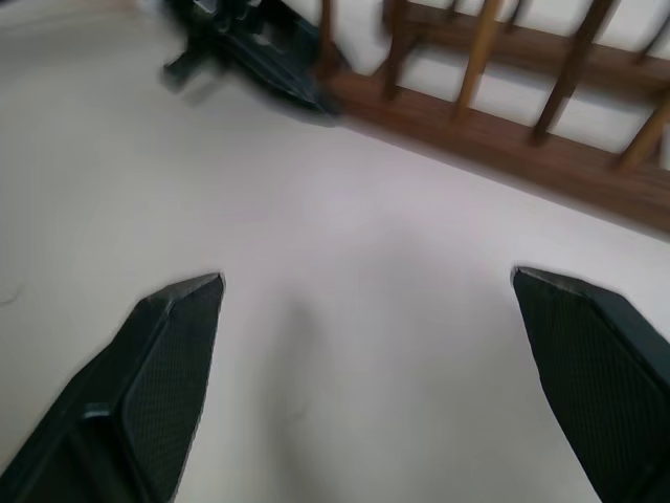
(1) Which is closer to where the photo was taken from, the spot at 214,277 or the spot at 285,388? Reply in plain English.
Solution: Between the spot at 214,277 and the spot at 285,388, the one closer to the camera is the spot at 214,277.
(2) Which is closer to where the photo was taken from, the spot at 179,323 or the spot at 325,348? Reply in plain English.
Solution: Between the spot at 179,323 and the spot at 325,348, the one closer to the camera is the spot at 179,323.
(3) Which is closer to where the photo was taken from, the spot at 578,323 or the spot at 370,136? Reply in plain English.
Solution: Between the spot at 578,323 and the spot at 370,136, the one closer to the camera is the spot at 578,323.
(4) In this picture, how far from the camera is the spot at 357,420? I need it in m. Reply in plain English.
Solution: The scene depth at the spot at 357,420 is 0.137 meters.
